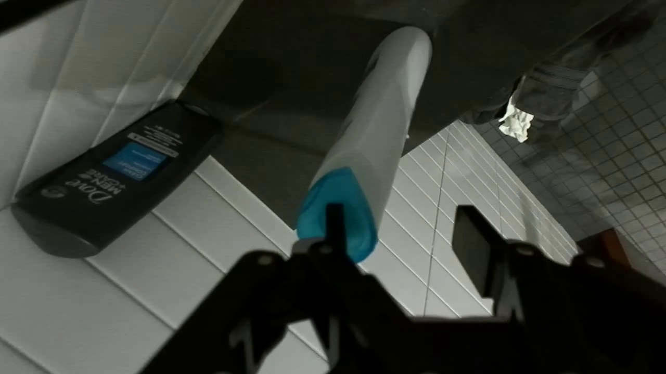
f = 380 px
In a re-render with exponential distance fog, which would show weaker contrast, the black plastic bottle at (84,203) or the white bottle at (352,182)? the black plastic bottle
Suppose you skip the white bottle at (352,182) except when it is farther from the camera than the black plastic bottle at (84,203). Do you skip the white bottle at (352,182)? yes
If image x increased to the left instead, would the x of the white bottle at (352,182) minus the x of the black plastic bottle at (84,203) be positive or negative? negative
